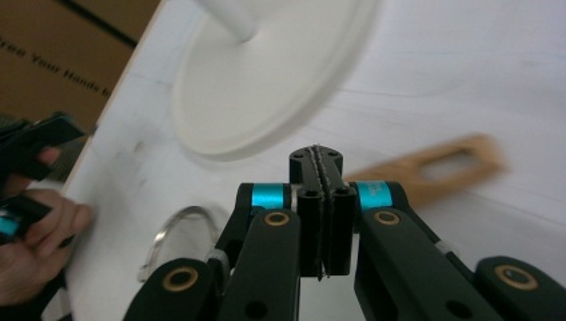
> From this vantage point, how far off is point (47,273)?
approx. 300 mm
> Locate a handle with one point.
(433,163)
